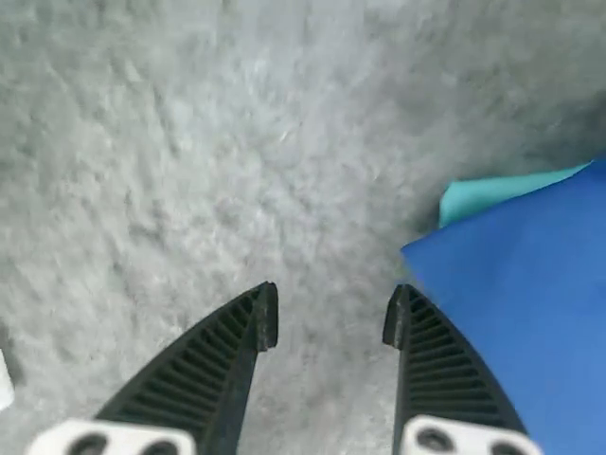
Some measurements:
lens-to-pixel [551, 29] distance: 17 cm
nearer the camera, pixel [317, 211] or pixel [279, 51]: Pixel [279, 51]
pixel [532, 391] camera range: 17 cm
